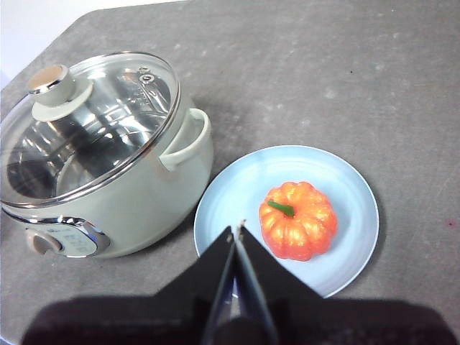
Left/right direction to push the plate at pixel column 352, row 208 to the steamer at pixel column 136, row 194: left.
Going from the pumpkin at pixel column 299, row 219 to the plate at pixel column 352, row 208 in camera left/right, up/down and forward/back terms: 6.8 cm right, 0.5 cm up and 4.7 cm forward.
